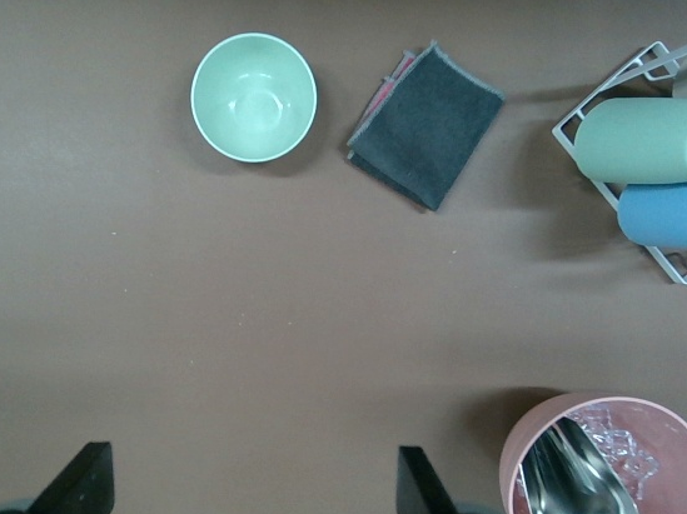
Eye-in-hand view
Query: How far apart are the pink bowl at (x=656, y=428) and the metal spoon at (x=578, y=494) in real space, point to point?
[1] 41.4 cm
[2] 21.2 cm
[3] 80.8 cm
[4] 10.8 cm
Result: [4] 10.8 cm
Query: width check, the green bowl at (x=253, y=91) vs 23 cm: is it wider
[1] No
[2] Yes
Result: [1] No
